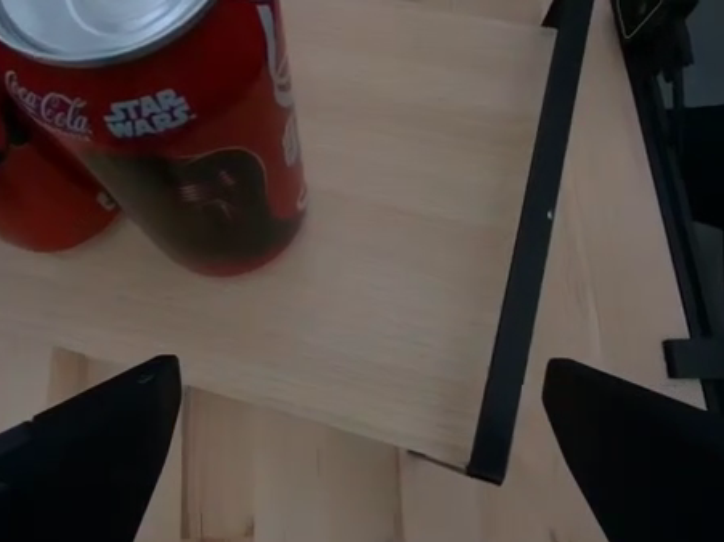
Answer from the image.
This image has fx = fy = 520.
Q1. Estimate how much forward motion is left before the fingertips draw level with the can at x=150, y=79. Measure in cm. No need to be exact.
A1. 1 centimetre

Q2. What side-to-side motion aligns the claw with the can at x=150, y=79? Measure in cm. No need to be exact.
A2. left: 4 centimetres

Q3. How far forward, along the gripper's axis, is the thin dark bar at x=532, y=271 from the tips of the jaws? Measure in cm. No need to be exact.
A3. 7 centimetres

Q4. alignment move for the thin dark bar at x=532, y=271? Measure in cm. No need to be exact.
A4. right: 6 centimetres, then up: 0 centimetres

